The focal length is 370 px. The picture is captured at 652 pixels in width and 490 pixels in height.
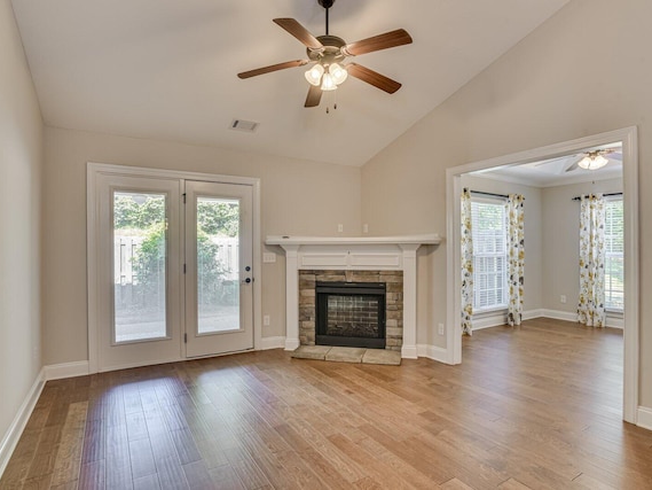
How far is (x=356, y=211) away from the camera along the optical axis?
5416mm

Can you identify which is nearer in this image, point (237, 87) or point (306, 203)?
point (237, 87)

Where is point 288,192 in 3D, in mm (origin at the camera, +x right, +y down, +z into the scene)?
(-496, -692, 4869)

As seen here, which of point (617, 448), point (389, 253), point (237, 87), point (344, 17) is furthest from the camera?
point (389, 253)

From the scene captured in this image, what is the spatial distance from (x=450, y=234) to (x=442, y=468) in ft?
8.10

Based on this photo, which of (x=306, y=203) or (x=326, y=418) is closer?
(x=326, y=418)

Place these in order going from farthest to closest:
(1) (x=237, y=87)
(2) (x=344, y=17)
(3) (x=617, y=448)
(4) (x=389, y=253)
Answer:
(4) (x=389, y=253) → (1) (x=237, y=87) → (2) (x=344, y=17) → (3) (x=617, y=448)

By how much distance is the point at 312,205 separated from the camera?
506cm

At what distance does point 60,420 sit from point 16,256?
4.13 feet

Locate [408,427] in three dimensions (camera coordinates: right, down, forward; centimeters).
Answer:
(59, 130, 266)

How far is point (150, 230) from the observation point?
402 centimetres

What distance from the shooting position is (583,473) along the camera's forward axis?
211cm

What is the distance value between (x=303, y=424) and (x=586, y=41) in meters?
3.64

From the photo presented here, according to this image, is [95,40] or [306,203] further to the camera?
[306,203]

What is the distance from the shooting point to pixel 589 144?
2.88 meters

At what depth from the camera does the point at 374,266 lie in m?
4.49

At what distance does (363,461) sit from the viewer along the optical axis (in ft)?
7.32

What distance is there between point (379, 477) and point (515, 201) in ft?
18.2

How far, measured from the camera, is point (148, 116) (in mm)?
3681

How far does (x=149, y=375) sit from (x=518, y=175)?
20.1 ft

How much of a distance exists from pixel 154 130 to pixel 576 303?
6998 millimetres

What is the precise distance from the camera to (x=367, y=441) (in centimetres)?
247

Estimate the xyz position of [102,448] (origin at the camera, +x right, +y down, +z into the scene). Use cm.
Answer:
(-145, 132, 241)
